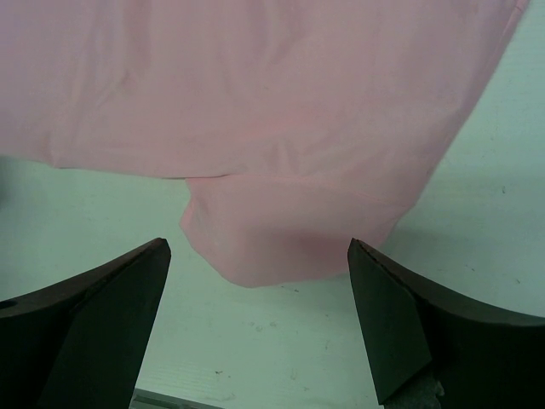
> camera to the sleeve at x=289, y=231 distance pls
27.2 centimetres
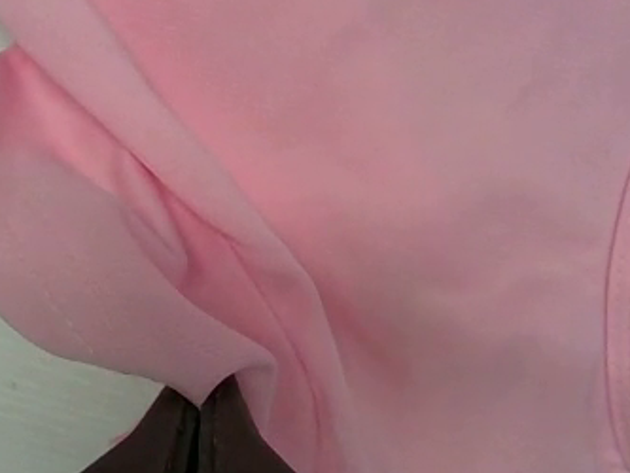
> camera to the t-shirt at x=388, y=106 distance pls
20.2 centimetres
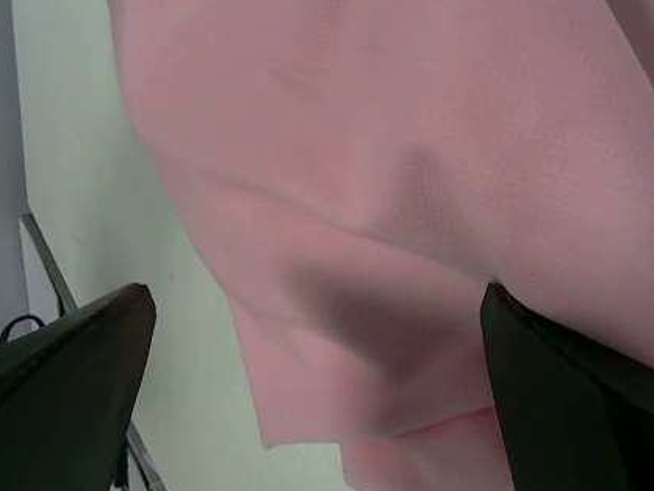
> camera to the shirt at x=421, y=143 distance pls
13.0 centimetres
